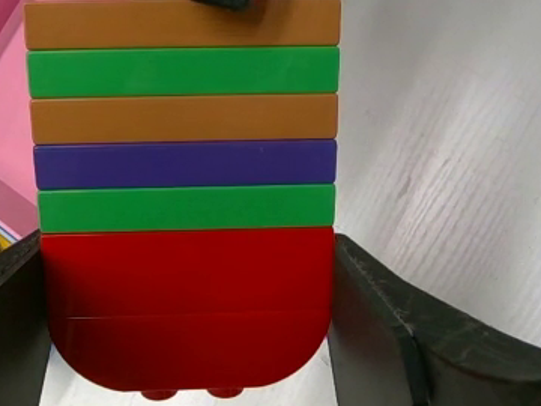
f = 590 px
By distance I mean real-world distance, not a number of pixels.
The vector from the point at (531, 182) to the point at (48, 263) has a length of 265 mm.
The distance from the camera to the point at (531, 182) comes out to 316 mm.
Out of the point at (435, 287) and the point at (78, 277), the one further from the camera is the point at (435, 287).
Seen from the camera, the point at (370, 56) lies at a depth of 345 mm.
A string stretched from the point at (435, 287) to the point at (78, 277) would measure 235 mm.
